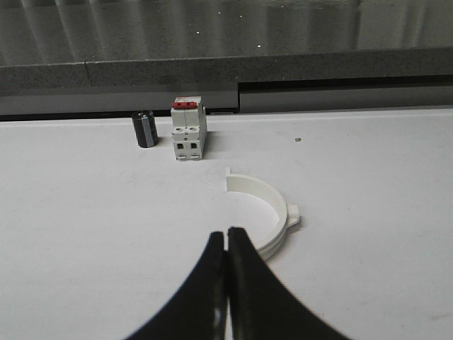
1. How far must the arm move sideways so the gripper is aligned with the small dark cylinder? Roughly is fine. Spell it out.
Left by eleven centimetres
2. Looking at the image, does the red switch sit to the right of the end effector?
No
